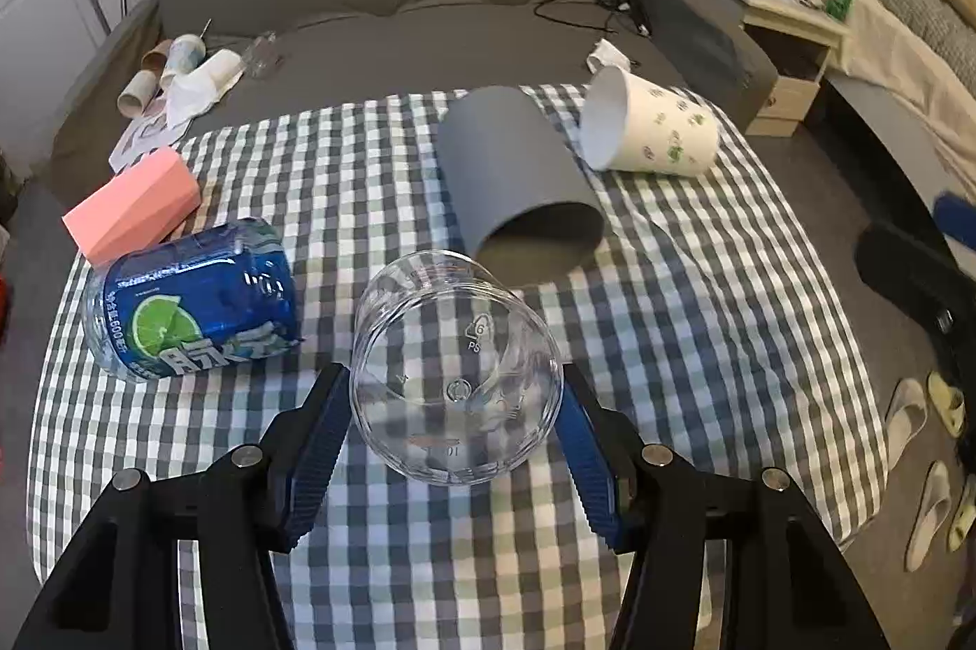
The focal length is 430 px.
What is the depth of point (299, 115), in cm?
32.9
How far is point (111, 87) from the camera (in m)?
0.660
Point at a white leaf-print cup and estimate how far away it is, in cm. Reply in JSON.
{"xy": [651, 126], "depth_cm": 23.0}
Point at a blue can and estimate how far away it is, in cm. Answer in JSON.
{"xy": [194, 299], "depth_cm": 16.7}
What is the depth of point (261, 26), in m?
0.846
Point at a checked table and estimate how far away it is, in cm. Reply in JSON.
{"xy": [709, 343], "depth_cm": 20.3}
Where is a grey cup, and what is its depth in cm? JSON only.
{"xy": [514, 177], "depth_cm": 19.1}
